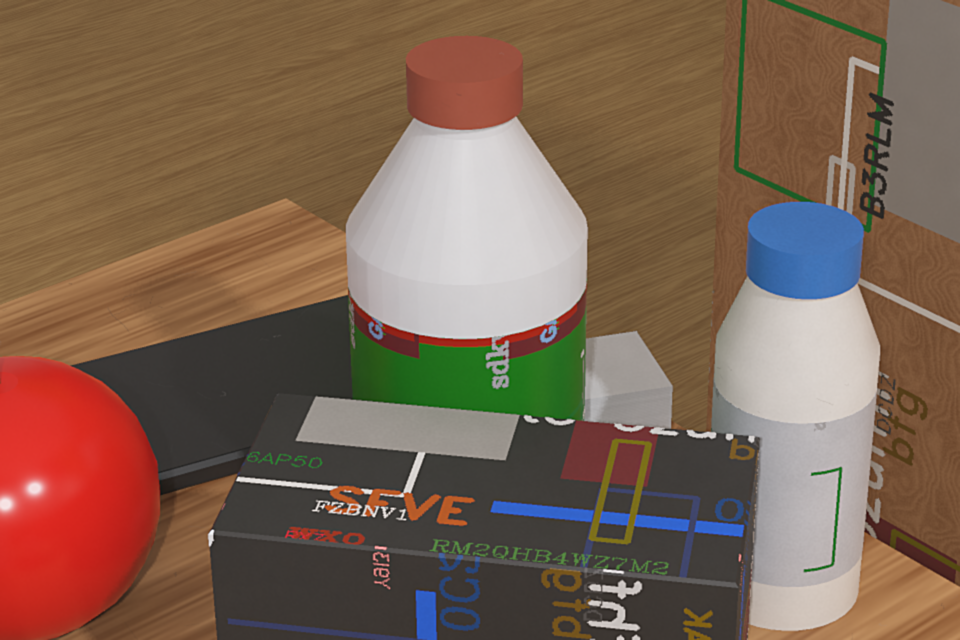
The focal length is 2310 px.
The camera depth at pixel 155,263 is 0.83 metres.
In this image, the depth of the bottle seen at 802,408 is roughly 0.60 metres.
Pixel 669,94 is more remote from the camera than pixel 106,354 by 2.15 metres.
From the viewpoint of this photo, pixel 534,131 is 2.84 metres away.
The estimated depth of pixel 18,49 from the camera is 3.07 metres.
From the camera's viewpoint, the closer of pixel 699,387 and pixel 377,93 is pixel 699,387.
